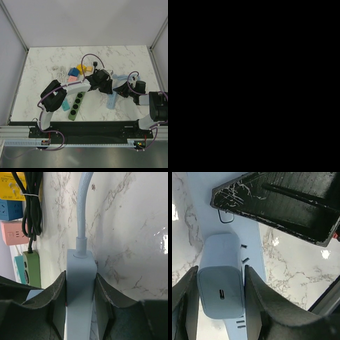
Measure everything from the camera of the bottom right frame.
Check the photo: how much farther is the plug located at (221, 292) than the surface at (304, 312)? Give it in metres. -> Approx. 0.054m
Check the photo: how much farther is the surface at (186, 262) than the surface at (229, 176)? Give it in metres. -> Approx. 0.043m
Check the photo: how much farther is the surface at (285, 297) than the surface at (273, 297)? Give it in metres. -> Approx. 0.187m
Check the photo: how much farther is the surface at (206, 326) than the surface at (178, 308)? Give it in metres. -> Approx. 0.143m
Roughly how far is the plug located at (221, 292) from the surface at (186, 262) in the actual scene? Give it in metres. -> Approx. 0.069m
